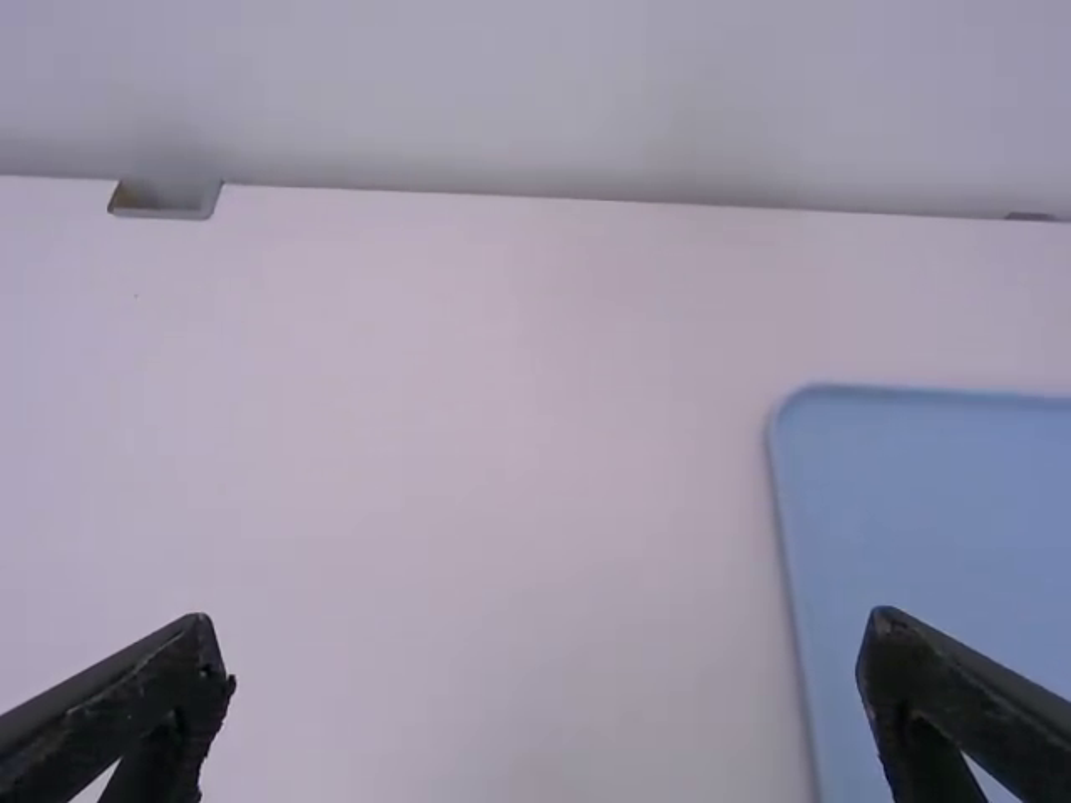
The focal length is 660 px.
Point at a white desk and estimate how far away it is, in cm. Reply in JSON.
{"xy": [502, 502], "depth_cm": 32.2}
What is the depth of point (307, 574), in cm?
30.1
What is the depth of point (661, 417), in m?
0.349
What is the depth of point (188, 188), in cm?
42.5
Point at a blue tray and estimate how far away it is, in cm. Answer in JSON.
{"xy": [937, 502], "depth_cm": 32.8}
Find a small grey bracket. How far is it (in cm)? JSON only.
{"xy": [164, 201], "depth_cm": 41.7}
